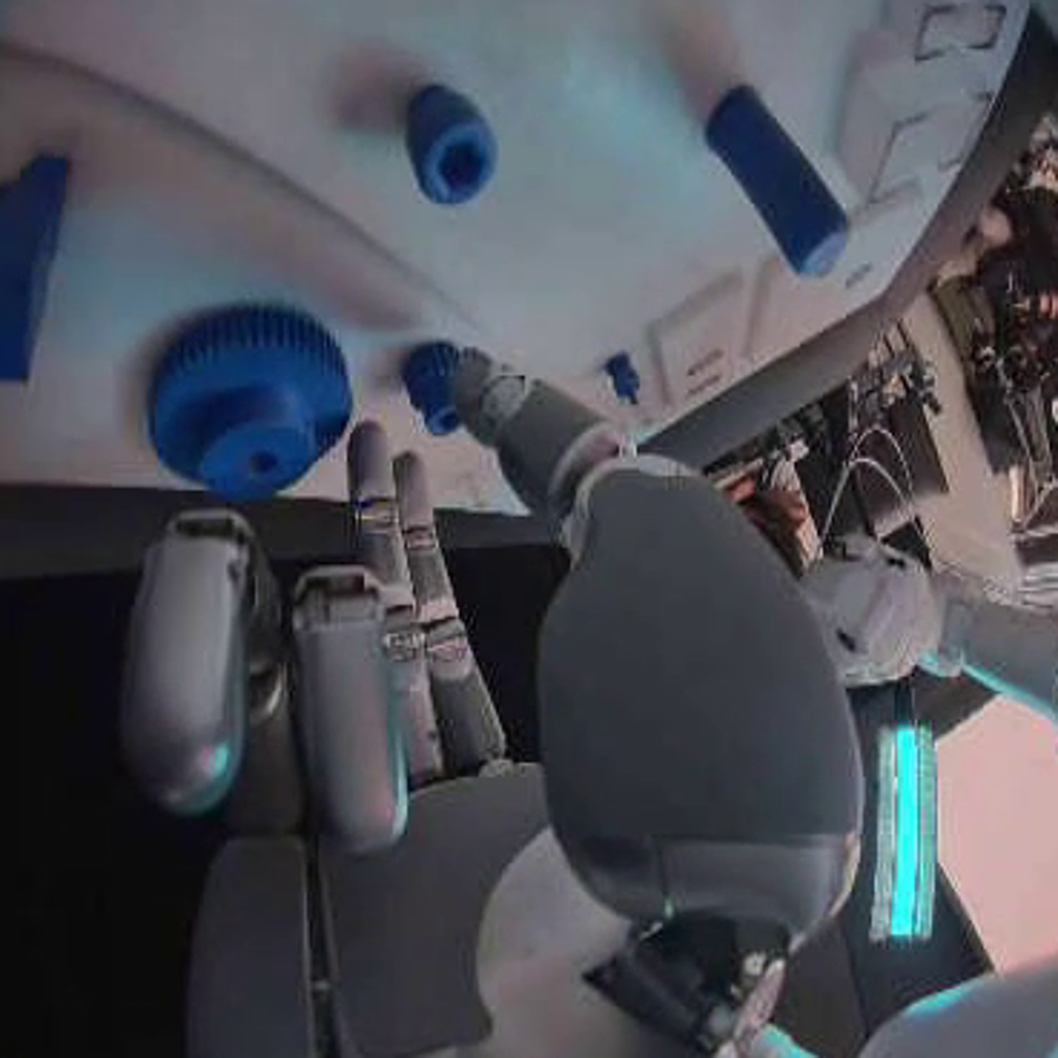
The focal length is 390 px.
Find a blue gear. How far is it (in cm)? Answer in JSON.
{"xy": [250, 394], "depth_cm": 8.0}
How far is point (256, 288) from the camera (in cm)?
7.1
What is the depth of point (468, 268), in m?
0.096
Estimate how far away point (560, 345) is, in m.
0.151
